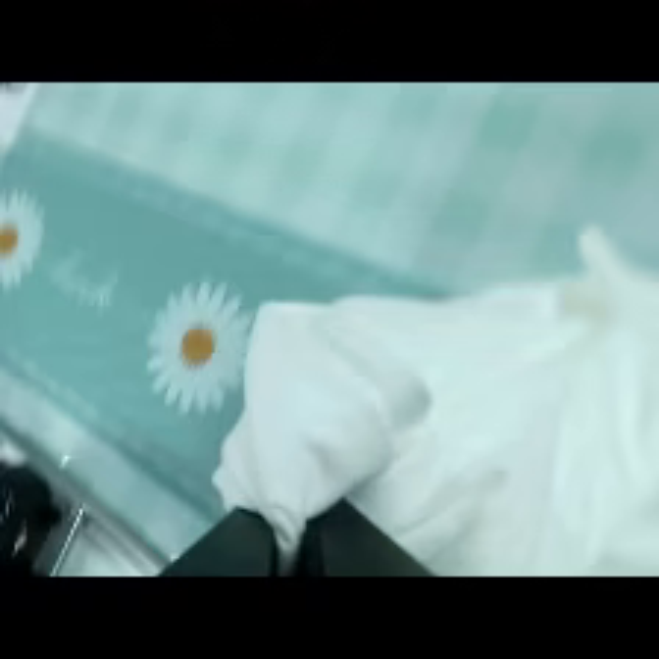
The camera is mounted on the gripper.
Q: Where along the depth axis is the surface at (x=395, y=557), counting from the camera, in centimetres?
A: 13.9
